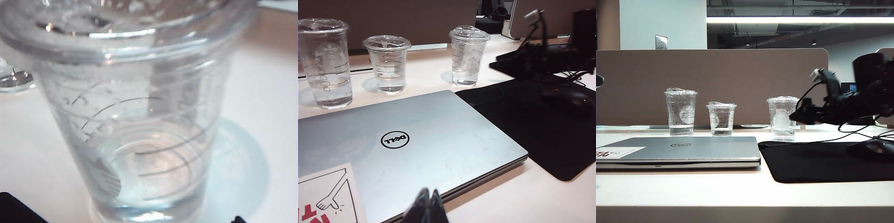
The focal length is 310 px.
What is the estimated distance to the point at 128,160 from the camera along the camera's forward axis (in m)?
0.217

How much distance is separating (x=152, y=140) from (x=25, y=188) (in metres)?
0.091

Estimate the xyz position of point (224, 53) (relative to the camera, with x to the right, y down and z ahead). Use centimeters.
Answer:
(7.8, -6.0, 32.5)

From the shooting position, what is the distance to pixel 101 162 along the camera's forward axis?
0.218 m

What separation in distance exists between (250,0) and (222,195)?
292 millimetres

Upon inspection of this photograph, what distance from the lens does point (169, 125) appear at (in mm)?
243

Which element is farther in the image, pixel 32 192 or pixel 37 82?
pixel 37 82

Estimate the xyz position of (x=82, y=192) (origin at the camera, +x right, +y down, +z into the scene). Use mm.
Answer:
(-42, 51, 199)

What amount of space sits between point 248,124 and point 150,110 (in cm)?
7.8

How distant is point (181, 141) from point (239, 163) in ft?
0.141

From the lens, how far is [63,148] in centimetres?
23.1

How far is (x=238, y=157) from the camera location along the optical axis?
213mm

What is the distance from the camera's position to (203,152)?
0.718ft

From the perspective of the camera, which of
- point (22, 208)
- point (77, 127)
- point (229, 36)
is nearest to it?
point (22, 208)

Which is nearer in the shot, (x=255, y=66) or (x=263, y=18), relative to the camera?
(x=255, y=66)

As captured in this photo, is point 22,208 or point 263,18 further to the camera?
point 263,18

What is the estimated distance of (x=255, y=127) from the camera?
23.5 cm

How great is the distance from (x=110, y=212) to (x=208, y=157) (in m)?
0.075

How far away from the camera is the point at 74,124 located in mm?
252

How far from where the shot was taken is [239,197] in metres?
0.188

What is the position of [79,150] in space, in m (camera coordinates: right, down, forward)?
(-0.051, 0.029, 0.228)

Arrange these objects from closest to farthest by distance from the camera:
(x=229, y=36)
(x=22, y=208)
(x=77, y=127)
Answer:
(x=22, y=208) < (x=77, y=127) < (x=229, y=36)

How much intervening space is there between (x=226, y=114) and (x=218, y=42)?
12.2cm
